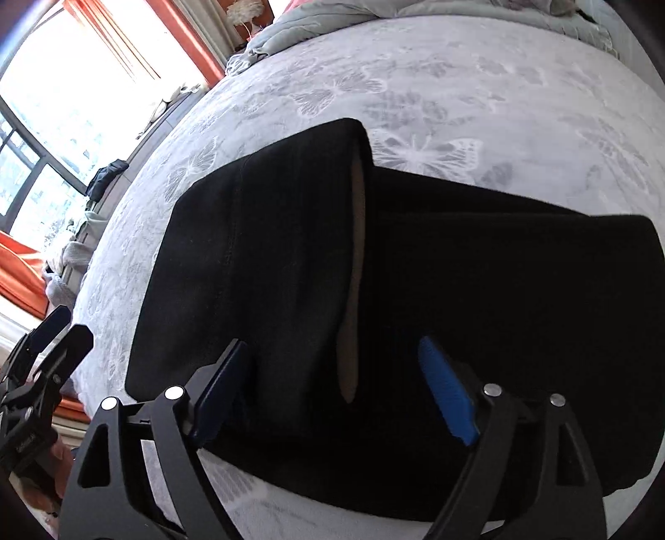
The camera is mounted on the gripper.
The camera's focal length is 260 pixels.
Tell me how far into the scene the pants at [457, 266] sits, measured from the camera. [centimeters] Approximately 13.1 cm.
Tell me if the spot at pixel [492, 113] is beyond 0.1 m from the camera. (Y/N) Y
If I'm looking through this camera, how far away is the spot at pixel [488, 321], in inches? That's 4.5 in.
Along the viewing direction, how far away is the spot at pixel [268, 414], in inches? Approximately 3.8 in.
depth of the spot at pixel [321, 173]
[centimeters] Looks like 12.1 cm.
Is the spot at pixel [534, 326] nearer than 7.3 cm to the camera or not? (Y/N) N
